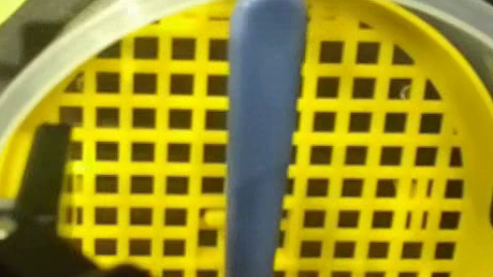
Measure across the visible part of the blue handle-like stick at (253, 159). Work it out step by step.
Real span ≈ 1.5 cm
Edge pixels: (227, 158), (289, 162)
Span in pixels = √((289 - 227)² + (162 - 158)²) = 62 px
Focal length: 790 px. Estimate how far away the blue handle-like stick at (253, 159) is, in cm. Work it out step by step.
Depth = focal length × real span / span in pixels = 790 × 1.5 / 62 = 19.1 cm
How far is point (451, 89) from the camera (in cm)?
23.1
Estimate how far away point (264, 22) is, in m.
0.174
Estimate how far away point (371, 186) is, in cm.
24.4
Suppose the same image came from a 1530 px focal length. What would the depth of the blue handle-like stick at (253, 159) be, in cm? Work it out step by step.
Depth = focal length × real span / span in pixels = 1530 × 1.5 / 62 = 37.0 cm
